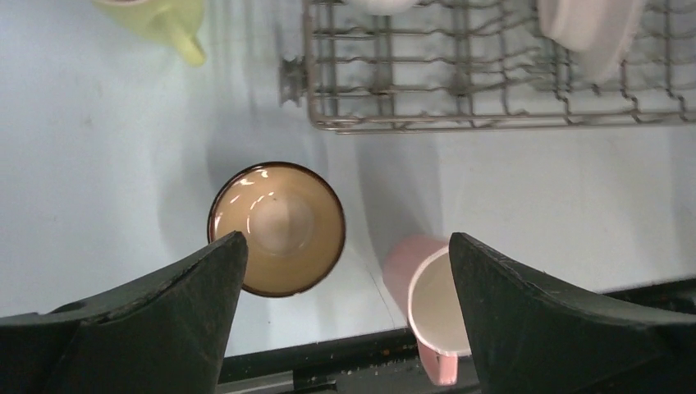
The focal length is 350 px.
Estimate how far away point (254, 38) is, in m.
0.34
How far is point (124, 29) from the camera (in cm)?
31.8
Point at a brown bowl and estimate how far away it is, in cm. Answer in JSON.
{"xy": [277, 228], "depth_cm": 34.2}
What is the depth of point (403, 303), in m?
0.26
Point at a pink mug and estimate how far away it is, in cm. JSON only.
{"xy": [427, 304], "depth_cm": 32.4}
